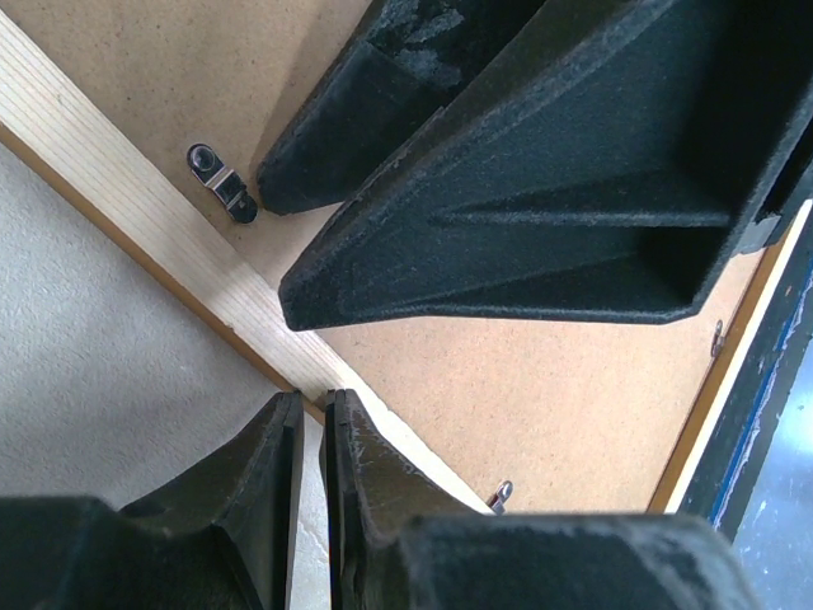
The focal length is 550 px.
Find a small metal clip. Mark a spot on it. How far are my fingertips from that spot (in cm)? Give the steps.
Where the fingertips would meet: pixel (316, 403), depth: about 14.8 cm
Small metal clip: pixel (215, 174), depth: about 13.3 cm
Ahead = object depth - fingertip depth = 13.3 - 14.8 = -1.5 cm
Right of the fingertips: about -2.4 cm
Down from the fingertips: about -5.8 cm
Total distance = sqrt(ahead^2 + right^2 + down^2) = sqrt((-1.5)^2 + (-2.4)^2 + (-5.8)^2) = 6.5 cm
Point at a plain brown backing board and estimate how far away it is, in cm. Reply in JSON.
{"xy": [548, 403], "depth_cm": 23.0}
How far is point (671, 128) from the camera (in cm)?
8.7
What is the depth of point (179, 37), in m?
0.13
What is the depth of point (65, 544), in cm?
3.2
